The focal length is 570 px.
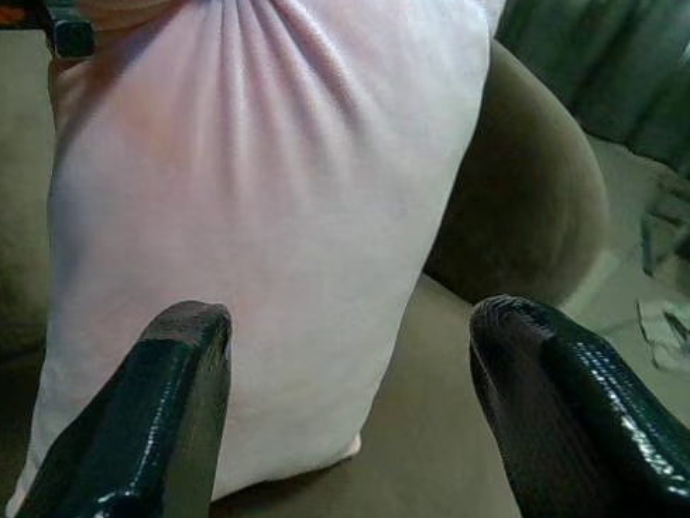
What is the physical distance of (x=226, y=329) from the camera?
0.320 feet

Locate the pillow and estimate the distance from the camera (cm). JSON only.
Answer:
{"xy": [265, 201], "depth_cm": 28.8}

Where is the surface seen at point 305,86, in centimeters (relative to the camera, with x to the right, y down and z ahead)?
(-2.0, -8.2, 27.3)

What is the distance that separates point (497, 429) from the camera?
9.7 centimetres

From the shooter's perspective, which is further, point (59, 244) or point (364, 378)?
point (364, 378)

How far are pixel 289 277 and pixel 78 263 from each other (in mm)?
112

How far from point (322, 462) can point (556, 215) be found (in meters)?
0.485

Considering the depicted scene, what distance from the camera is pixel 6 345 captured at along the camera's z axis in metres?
0.527

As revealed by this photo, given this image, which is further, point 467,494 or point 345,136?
point 467,494

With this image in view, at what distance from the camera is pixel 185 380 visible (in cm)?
7.0

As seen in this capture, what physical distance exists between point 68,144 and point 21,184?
0.896ft

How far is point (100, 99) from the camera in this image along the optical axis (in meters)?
0.262

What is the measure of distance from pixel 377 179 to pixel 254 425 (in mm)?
176

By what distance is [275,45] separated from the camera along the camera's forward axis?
0.867 feet

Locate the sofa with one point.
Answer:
(518, 201)

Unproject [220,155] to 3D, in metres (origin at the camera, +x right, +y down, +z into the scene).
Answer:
(-0.060, -0.049, 0.271)

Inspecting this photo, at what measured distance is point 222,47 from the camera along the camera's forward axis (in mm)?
259

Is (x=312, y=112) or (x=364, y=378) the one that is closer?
(x=312, y=112)

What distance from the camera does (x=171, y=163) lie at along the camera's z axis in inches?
10.54
